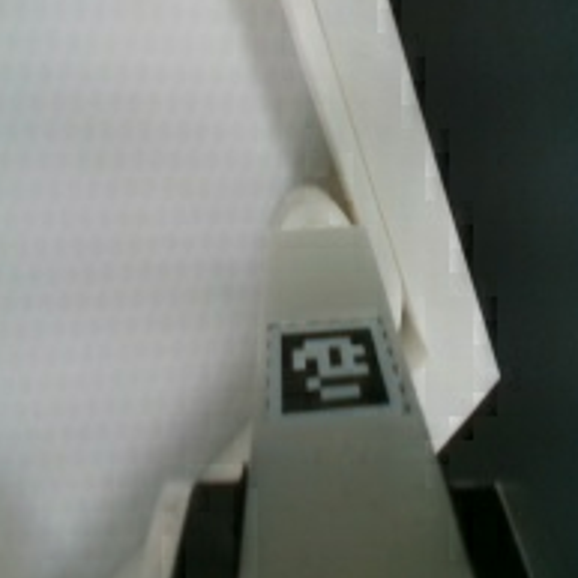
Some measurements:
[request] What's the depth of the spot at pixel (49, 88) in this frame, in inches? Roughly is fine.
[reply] Approximately 7 in.
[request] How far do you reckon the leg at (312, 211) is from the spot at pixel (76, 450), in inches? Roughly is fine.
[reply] Approximately 4 in.
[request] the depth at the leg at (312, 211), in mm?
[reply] Approximately 167 mm.
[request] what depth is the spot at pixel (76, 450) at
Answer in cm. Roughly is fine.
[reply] Approximately 19 cm.
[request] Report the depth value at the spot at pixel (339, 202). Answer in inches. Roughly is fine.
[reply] Approximately 7 in.
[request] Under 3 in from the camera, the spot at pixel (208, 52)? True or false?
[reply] False.
